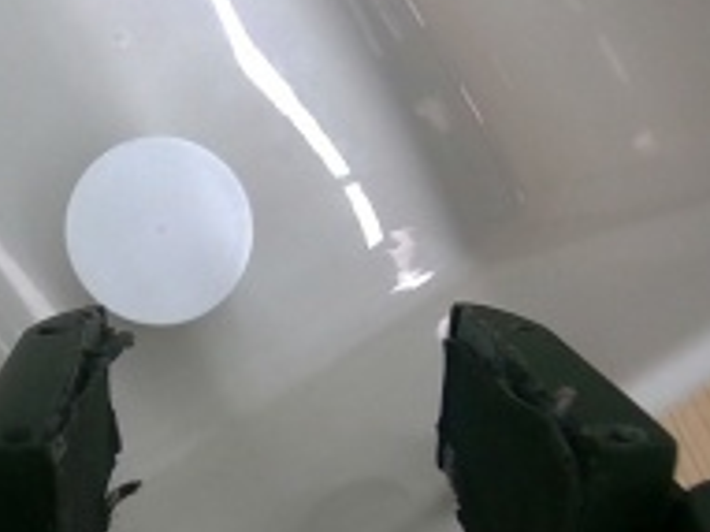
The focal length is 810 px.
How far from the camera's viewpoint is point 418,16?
23.3 cm

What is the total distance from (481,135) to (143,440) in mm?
126

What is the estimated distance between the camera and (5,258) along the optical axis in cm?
20.9

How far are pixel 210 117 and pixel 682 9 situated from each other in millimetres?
113

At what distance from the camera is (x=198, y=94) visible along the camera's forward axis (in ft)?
0.725

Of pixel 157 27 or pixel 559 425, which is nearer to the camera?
pixel 559 425

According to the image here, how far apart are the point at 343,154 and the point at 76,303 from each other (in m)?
0.084

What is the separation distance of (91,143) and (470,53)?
10.6 centimetres

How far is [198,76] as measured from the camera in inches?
8.70

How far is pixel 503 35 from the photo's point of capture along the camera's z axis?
224 mm

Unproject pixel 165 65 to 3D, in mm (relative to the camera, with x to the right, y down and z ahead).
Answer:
(-52, -55, 219)

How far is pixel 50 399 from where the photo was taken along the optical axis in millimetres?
74

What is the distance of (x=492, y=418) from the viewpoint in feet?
0.292

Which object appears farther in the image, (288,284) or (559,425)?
(288,284)

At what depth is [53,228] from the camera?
0.212 m

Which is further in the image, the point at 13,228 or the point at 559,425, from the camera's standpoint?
the point at 13,228

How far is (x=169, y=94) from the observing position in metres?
0.219

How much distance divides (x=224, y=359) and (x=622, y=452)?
15.8 cm

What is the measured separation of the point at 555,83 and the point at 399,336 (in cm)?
7.4

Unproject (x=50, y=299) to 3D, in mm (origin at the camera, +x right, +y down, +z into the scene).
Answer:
(-83, 9, 211)

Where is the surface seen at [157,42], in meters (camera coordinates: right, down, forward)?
(-0.054, -0.061, 0.219)
